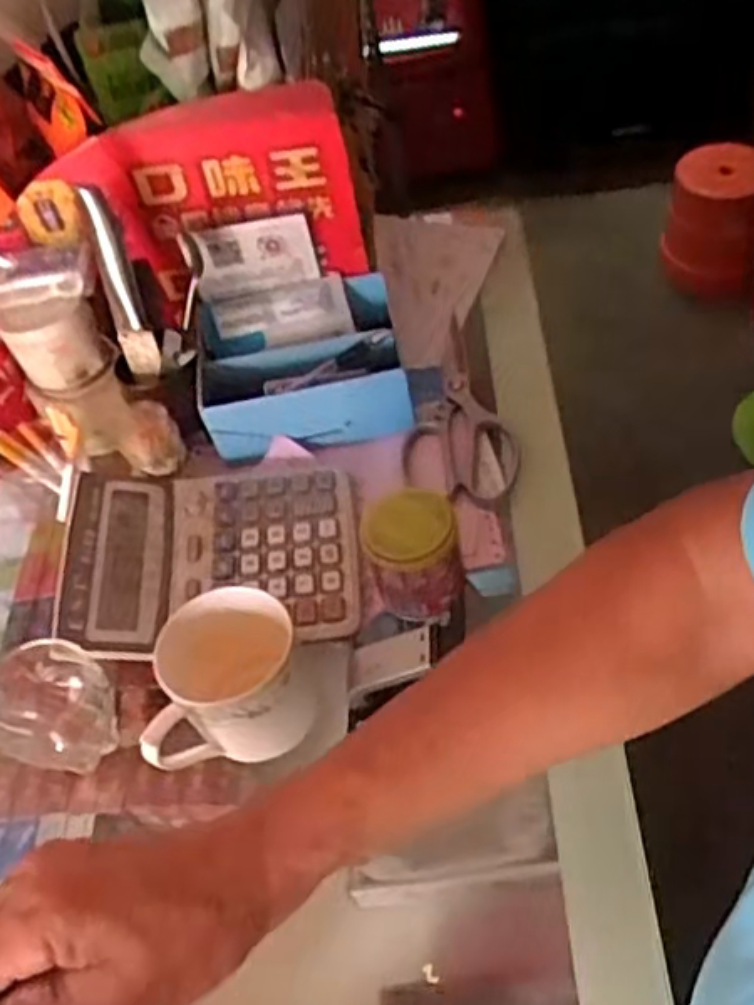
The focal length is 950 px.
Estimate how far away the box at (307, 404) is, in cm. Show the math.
Opposite edges: (197, 401), (400, 354)
True size ≈ 16.7 cm
Size in the image = √((400 - 197)² + (401 - 354)²) = 208 px
Depth = focal length × true size / size in the image = 950 × 16.7 / 208 = 76.3 cm
